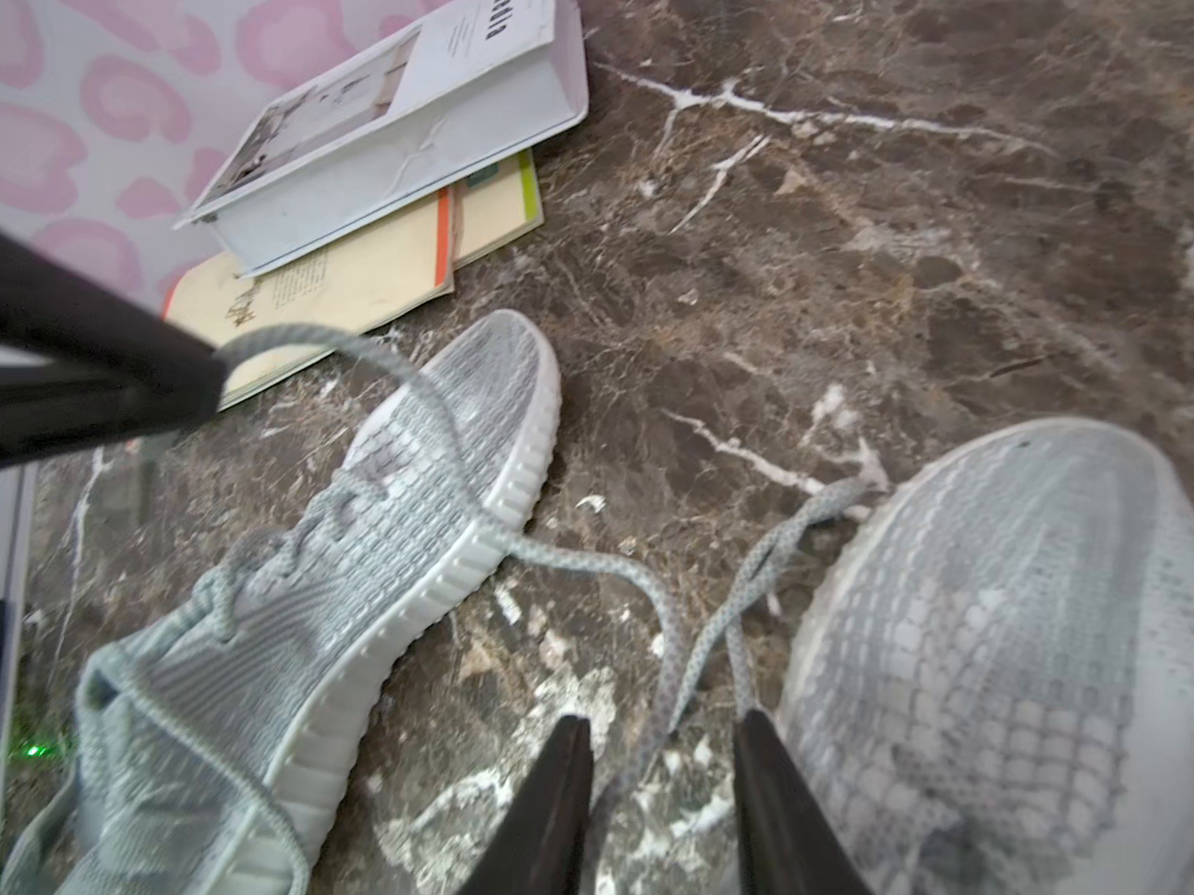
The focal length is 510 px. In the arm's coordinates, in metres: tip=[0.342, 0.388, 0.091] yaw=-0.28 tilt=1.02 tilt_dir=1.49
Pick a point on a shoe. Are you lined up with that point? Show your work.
Shoe: at (223, 705)
Spot straight below the gripper: (732, 754)
Error right in the picture: about -0.145 m
Error up in the picture: about 0.010 m
Picture right, in the arm's axes = (cos(yaw), sin(yaw)) = (cos(-0.28), sin(-0.28)) = (0.961, -0.276)
Picture up, in the arm's axes = (-sin(yaw), cos(yaw)) = (0.276, 0.961)
Move = error right * picture right + error up * picture up = -0.145 * (0.961, -0.276) + 0.010 * (0.276, 0.961) = (-0.137, 0.050) m
Target = tip + move = (0.342, 0.388) + (-0.137, 0.050) = (0.205, 0.438) m
Length of the move = sqrt((-0.137)^2 + 0.050^2) = 0.146 m
Lined up (within 0.02 m)? 0.146 >= 0.02, so no
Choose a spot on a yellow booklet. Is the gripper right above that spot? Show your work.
Yellow booklet: at (383, 269)
Spot straight below the gripper: (732, 754)
Error right in the picture: about -0.197 m
Error up in the picture: about 0.247 m
Picture right, in the arm's axes = (cos(yaw), sin(yaw)) = (cos(-0.28), sin(-0.28)) = (0.961, -0.276)
Picture up, in the arm's axes = (-sin(yaw), cos(yaw)) = (0.276, 0.961)
Move = error right * picture right + error up * picture up = -0.197 * (0.961, -0.276) + 0.247 * (0.276, 0.961) = (-0.121, 0.292) m
Target = tip + move = (0.342, 0.388) + (-0.121, 0.292) = (0.221, 0.680) m
Length of the move = sqrt((-0.121)^2 + 0.292^2) = 0.316 m
Lined up (within 0.02 m)? 0.316 >= 0.02, so no
